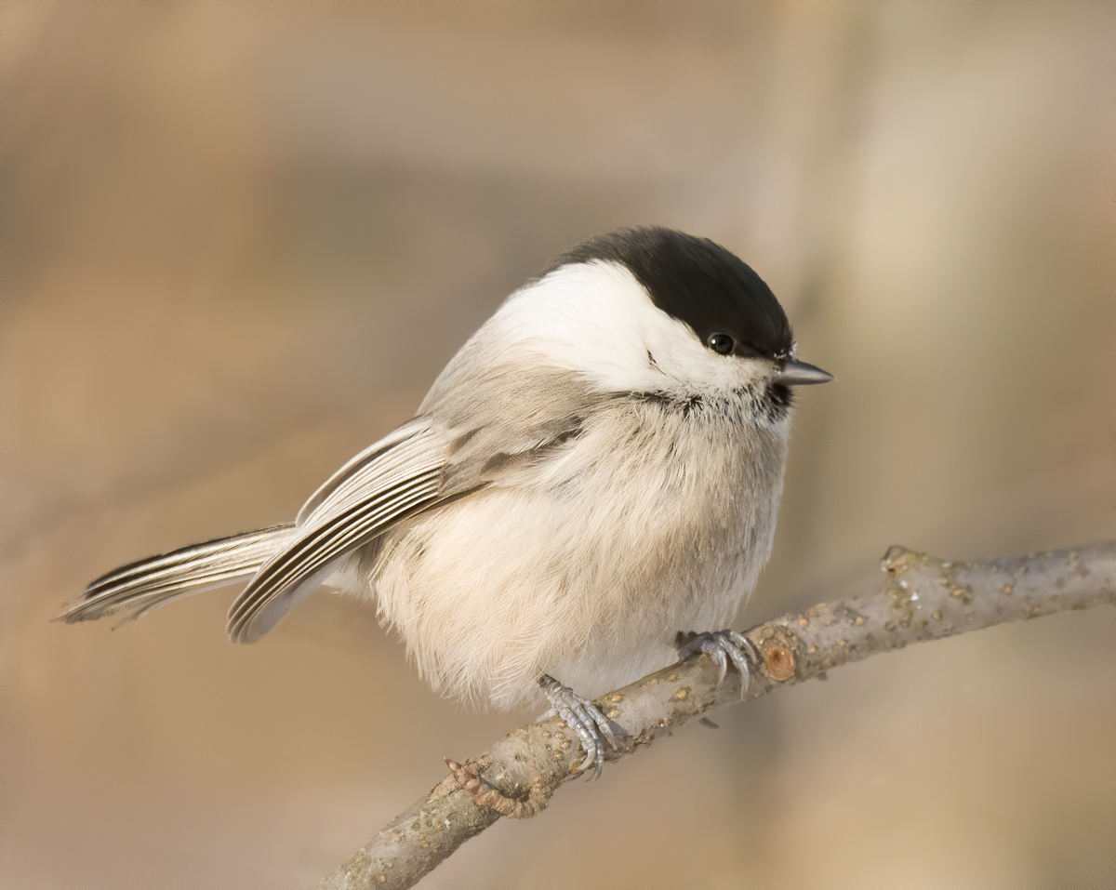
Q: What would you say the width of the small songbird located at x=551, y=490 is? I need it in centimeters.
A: 5.2 cm
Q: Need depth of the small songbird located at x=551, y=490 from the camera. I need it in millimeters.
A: 134 mm
